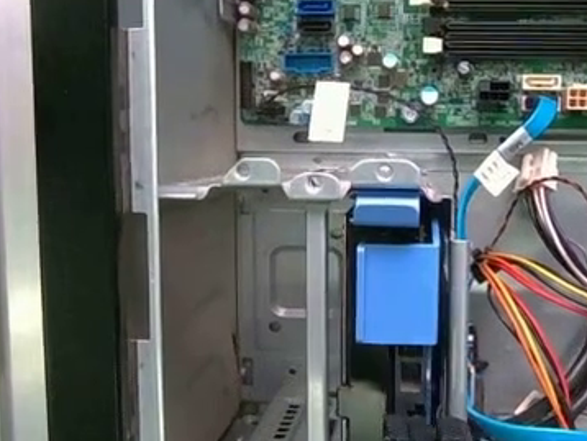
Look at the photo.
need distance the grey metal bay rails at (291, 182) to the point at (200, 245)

11.8 cm.

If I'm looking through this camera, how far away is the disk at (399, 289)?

16.5 cm.

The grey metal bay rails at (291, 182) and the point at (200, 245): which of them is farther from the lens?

The point at (200, 245).

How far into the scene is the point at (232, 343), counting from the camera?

31.5 cm.

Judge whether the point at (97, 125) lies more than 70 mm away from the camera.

Yes.

